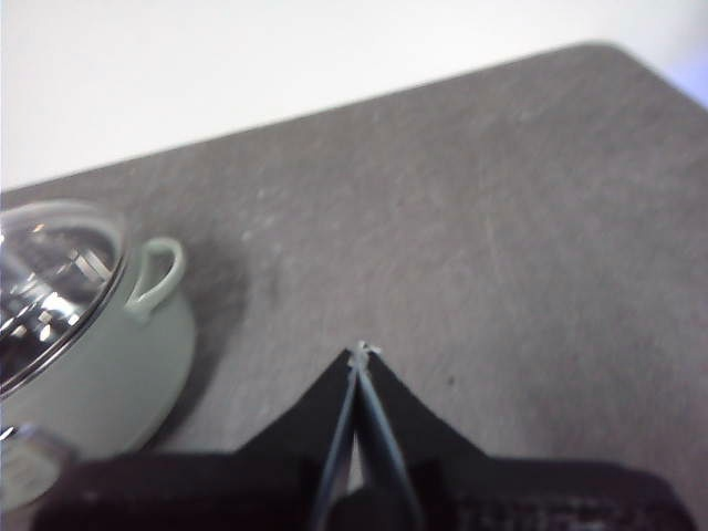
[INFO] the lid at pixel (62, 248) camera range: 0.434 m
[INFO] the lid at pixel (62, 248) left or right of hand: left
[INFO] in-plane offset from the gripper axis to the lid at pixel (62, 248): left 0.260 m, down 0.072 m
